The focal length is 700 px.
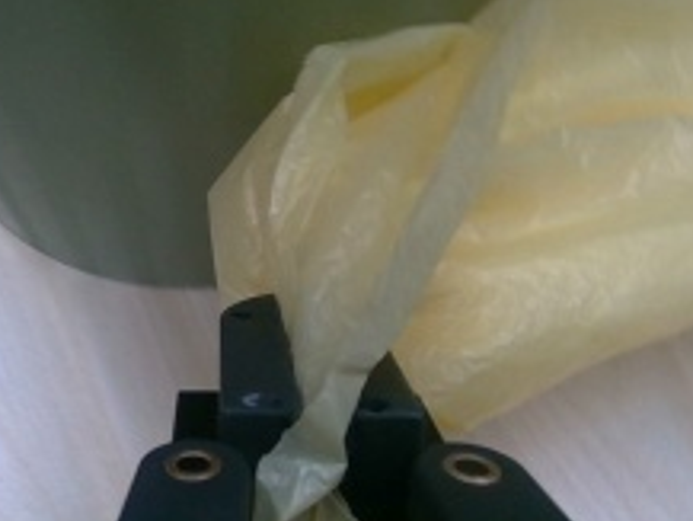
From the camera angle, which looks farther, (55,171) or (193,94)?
(55,171)

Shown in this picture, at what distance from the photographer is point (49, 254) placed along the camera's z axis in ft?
0.62

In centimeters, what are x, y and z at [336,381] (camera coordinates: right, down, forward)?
(-0.1, 1.5, 8.5)

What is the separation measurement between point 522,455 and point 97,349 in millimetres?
115

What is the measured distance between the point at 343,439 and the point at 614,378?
0.478 feet

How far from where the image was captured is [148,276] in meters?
0.18

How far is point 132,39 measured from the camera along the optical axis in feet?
0.36

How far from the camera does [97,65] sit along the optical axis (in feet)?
0.38

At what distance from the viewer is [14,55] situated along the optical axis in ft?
0.37

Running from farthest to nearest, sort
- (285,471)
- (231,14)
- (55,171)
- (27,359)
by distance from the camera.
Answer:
(27,359)
(55,171)
(231,14)
(285,471)

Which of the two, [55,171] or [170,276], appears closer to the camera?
[55,171]

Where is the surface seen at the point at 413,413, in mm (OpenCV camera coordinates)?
(7, 17, 80)

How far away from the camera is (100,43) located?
11.0 cm

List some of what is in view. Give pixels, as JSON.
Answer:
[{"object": "thin yellow plastic bag", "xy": [646, 190]}]

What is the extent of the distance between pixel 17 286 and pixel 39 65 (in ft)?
0.29

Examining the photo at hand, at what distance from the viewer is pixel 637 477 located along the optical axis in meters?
0.19

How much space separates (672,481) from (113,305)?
15.4cm

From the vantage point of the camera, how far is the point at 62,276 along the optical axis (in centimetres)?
18.8
